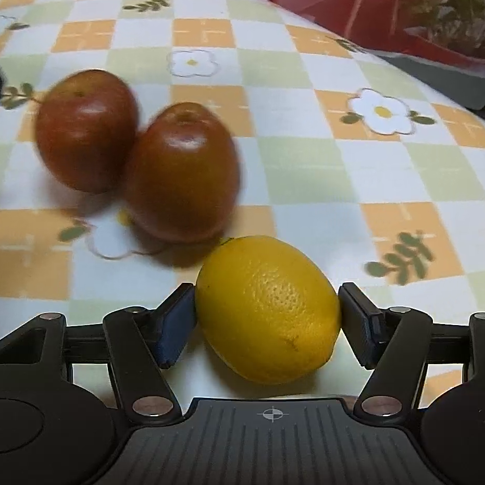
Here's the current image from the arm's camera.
Determine the physical width of the lemon. I need it in inches. Answer in JSON.
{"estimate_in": 2.2}
What's the range from the camera to the lemon? I need it in inches. Answer in JSON.
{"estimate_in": 4.7}
